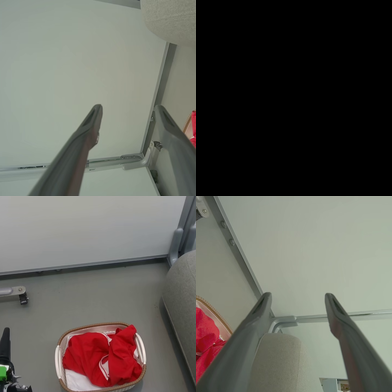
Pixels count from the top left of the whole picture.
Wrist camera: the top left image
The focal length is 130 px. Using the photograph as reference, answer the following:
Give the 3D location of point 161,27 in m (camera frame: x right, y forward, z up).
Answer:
(0.149, 0.303, 0.168)

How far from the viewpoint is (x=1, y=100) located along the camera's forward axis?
778 millimetres

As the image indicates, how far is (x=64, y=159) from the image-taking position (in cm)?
6.7

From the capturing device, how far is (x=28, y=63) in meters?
0.72

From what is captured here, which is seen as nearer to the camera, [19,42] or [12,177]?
[19,42]

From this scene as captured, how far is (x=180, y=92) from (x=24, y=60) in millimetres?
801

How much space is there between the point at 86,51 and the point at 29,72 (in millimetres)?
296

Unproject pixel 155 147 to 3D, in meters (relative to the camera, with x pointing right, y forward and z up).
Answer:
(0.390, 0.840, -0.337)

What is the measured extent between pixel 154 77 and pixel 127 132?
1.394 feet

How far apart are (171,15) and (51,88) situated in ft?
2.19

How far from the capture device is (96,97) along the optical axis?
807 millimetres

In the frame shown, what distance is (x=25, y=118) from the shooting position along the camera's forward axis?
0.83m

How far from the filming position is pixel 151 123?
0.98 metres

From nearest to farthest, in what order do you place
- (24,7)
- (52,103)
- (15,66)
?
(24,7)
(15,66)
(52,103)

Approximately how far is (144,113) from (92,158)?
1.749 ft

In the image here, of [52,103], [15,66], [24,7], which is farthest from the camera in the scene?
[52,103]

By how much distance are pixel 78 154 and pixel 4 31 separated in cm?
76.2

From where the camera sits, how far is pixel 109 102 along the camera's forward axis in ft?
2.70

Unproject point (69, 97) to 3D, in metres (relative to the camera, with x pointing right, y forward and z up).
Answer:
(-0.154, 0.800, 0.005)

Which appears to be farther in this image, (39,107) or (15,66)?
(39,107)

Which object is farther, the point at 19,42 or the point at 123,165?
the point at 123,165

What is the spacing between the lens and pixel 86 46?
691mm

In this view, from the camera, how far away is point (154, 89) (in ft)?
2.60
